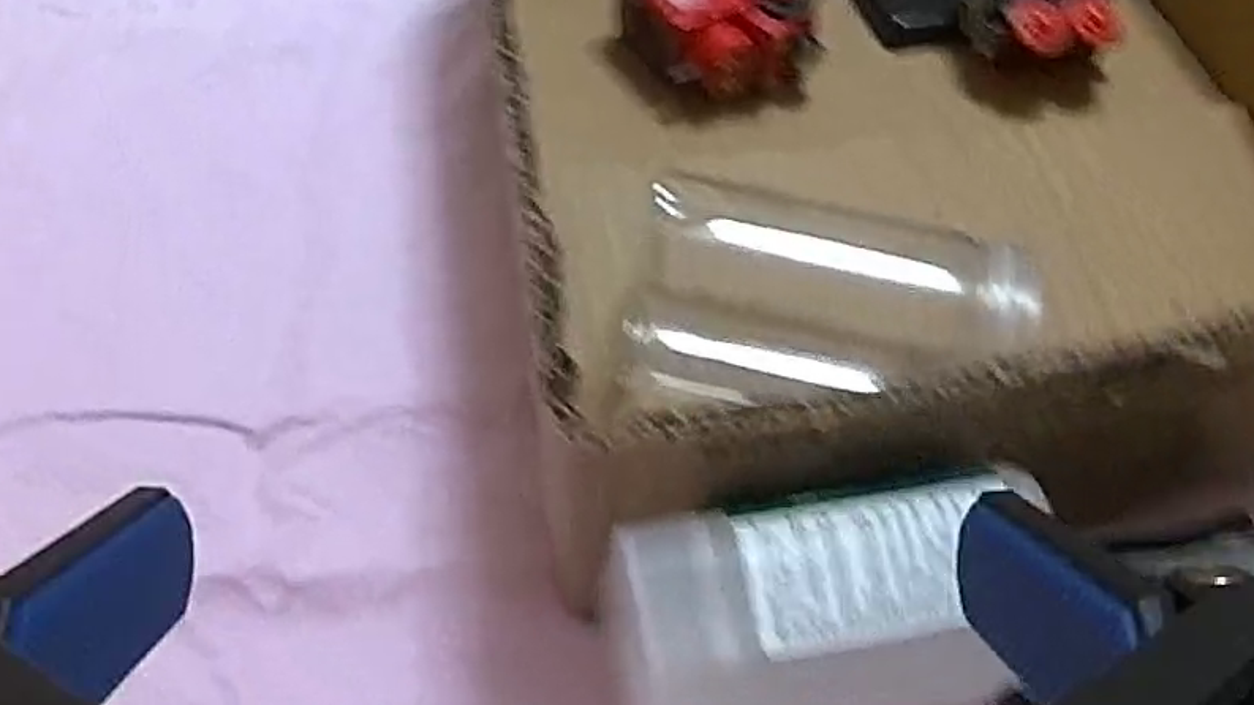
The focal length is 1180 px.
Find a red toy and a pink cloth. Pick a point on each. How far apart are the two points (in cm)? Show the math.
Red toy: at (717, 18), depth ≈ 34.3 cm
Pink cloth: at (173, 211), depth ≈ 34.0 cm
Gap in the image plane ≈ 17.2 cm
Depth gap = 34.3 - 34.0 = 0.3 cm
Straight-line distance = √(gap in the image plane² + depth gap²) = √(17.2² + 0.3²) = 17.2 cm
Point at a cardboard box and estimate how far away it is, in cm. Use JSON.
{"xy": [1235, 204], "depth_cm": 32.6}
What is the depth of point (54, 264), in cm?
32.4
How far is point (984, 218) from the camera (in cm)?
32.4
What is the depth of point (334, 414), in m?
0.292
